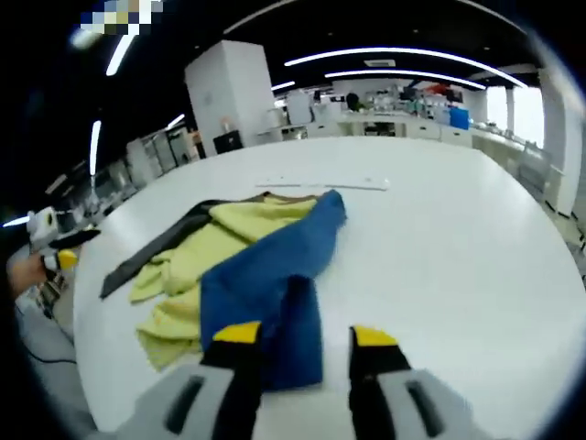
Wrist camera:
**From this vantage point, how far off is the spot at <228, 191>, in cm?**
It's 46 cm away.

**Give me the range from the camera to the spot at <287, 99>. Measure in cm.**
Around 193 cm.

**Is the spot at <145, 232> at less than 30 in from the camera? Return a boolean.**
True

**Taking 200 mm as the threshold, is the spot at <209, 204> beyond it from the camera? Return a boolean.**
True

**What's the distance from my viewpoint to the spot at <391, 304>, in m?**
The camera is 0.15 m from the spot at <391, 304>.

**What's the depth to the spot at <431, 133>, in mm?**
Maybe 1503 mm.

